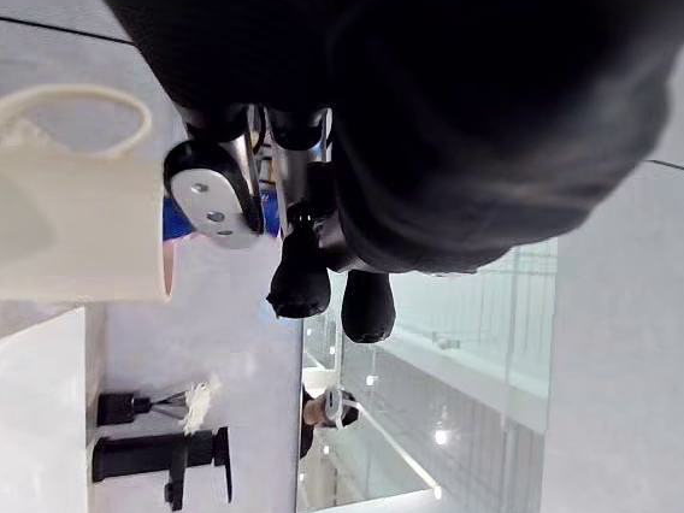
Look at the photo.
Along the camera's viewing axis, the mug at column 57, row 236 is 5.4 in out.
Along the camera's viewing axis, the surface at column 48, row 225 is 5.4 in out.
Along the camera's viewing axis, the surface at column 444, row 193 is 2.3 in out.
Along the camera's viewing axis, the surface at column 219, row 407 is 21.8 in out.
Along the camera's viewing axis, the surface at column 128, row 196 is 5.6 in out.
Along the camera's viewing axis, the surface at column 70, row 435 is 15.4 in out.
